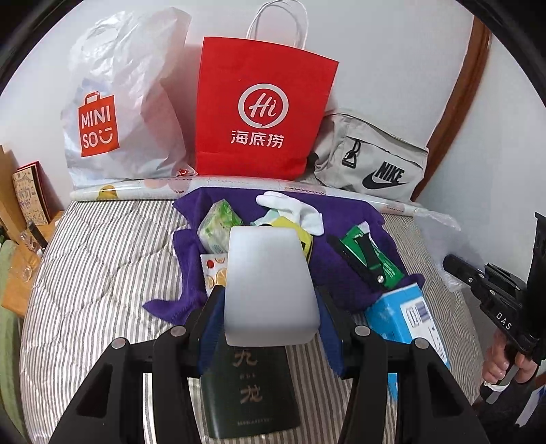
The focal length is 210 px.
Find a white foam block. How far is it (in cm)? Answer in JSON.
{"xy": [272, 307], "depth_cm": 10.3}
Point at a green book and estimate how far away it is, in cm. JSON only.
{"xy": [247, 389], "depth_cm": 13.7}
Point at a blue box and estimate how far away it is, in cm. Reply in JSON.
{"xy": [401, 316], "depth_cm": 21.4}
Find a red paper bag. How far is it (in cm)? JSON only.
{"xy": [262, 94], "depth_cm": 28.8}
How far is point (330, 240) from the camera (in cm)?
34.7
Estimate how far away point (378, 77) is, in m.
0.356
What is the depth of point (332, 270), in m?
0.309
